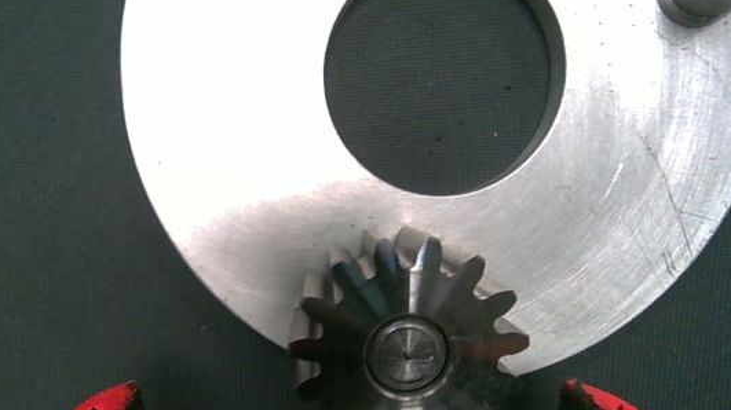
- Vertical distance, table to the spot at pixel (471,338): 3.4 cm.
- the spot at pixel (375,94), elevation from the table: 0.0 cm.
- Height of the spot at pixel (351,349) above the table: 3.4 cm.
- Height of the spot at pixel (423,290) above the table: 3.4 cm.
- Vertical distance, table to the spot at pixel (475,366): 3.5 cm.
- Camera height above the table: 12.5 cm.
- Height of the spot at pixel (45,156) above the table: 0.0 cm.
